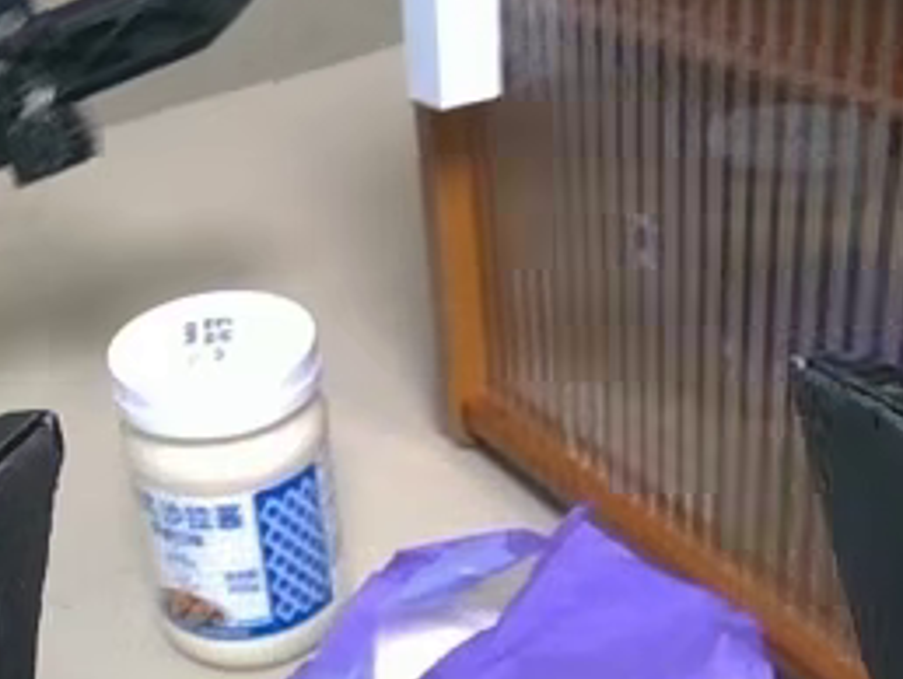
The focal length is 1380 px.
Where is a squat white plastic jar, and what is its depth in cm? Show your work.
Pixel: (215, 376)
Edge pixels: (205, 294), (258, 668)
Size in pixels = √((258 − 205)² + (668 − 294)²) = 378 px
Real size ≈ 9.9 cm
Distance = focal length × real size / size in pixels = 1380 × 9.9 / 378 = 36.1 cm
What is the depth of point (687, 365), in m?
0.33
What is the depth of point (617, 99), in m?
0.33
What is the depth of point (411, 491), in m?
0.42
